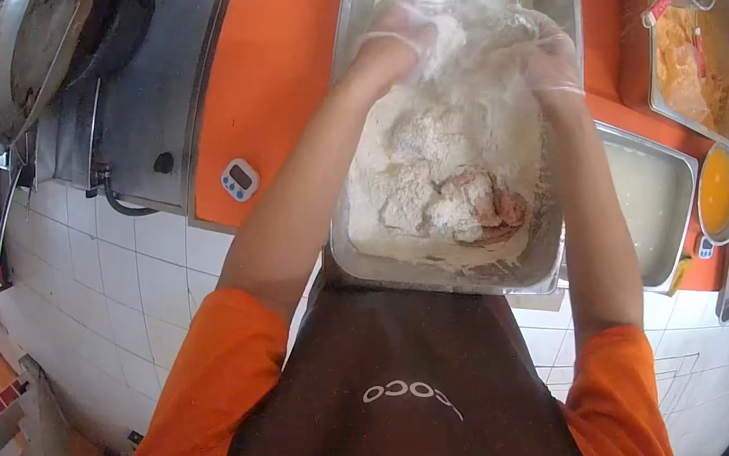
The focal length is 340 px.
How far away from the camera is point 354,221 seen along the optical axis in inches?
20.03

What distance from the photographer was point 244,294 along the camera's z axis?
0.29 metres

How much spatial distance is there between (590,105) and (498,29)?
0.34 meters

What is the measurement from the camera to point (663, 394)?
1.66m

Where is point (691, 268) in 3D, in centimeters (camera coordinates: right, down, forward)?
(77.2, 11.1, 51.5)

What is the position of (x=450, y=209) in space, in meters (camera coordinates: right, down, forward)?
(0.123, -0.026, 0.473)

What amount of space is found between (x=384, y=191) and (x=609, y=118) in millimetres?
465

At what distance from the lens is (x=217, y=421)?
194 mm

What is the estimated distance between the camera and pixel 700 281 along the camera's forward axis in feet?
1.71

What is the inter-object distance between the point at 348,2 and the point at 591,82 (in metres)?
0.48

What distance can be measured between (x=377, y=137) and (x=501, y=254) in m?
0.27

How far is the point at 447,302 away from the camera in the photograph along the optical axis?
0.41 meters

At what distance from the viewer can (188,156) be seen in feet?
1.85

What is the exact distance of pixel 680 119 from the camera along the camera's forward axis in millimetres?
341

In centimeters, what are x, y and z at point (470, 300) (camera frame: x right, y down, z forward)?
(13.5, 9.5, 41.5)

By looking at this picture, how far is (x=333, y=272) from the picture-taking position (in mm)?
438

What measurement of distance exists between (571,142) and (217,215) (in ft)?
1.84
